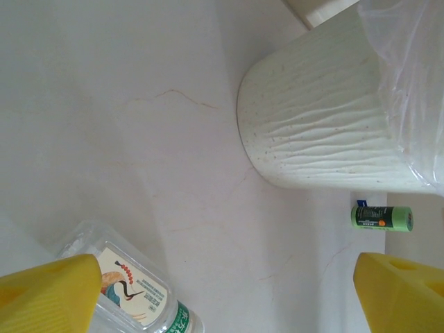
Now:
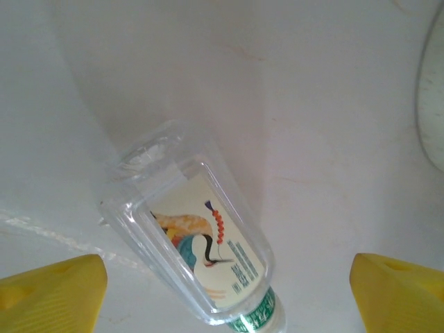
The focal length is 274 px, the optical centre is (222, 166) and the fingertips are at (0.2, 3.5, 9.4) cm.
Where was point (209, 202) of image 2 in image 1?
[117, 261]
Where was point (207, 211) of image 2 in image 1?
[118, 267]
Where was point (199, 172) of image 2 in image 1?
[106, 247]
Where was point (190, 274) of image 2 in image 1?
[118, 308]
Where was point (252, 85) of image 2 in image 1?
[132, 181]
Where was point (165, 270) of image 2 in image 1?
[101, 312]
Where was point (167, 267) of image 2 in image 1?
[102, 309]
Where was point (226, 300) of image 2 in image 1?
[148, 319]
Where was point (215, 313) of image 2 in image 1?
[144, 329]
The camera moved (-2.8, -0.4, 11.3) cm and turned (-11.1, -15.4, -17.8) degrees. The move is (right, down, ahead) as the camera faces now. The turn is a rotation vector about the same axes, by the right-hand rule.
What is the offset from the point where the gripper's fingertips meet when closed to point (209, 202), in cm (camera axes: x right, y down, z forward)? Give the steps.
Same point in image 1: (117, 261)
Lens distortion: small
Without the rotation = (117, 261) rotated by (11.1, 15.4, 17.8) degrees = (183, 179)
Disparity in x = 183 − 209 = -26 px
Pixels from centre = 183 − 222 = -39 px
Depth = (focal length × move right − pixels from centre × move ahead) / disparity = (274 × (-2.8) − (-39) × 11.3) / (-26) = (-767.2 − (-440.7)) / (-26) = -326.5 / (-26) = 12.6 cm
Right of the camera = (x − centre x) × depth / focal length = (209 − 222) × 12.6 / 274 = -0.6 cm
Down from the camera = (y − centre y) × depth / focal length = (202 − 166) × 12.6 / 274 = 1.7 cm
Offset = (right, down, depth) − fingertips = (-0.6, 1.7, 12.6) − (0.2, 3.5, 9.4) = (-0.8, -1.8, 3.2) cm
Between the fingers? no
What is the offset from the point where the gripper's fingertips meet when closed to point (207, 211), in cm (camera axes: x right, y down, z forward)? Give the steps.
Same point in image 1: (118, 267)
Lens distortion: small
Without the rotation = (118, 267) rotated by (11.1, 15.4, 17.8) degrees = (183, 184)
Disparity in y = 184 − 211 = -27 px
Pixels from centre = 184 − 166 = 18 px
Depth = (focal length × move down − pixels from centre × move ahead) / disparity = (274 × (-0.4) − 18 × 11.3) / (-27) = (-109.6 − 203.4) / (-27) = -313 / (-27) = 11.6 cm
Right of the camera = (x − centre x) × depth / focal length = (207 − 222) × 11.6 / 274 = -0.6 cm
Down from the camera = (y − centre y) × depth / focal length = (211 − 166) × 11.6 / 274 = 1.9 cm
Offset = (right, down, depth) − fingertips = (-0.6, 1.9, 11.6) − (0.2, 3.5, 9.4) = (-0.8, -1.6, 2.2) cm
Between the fingers? no
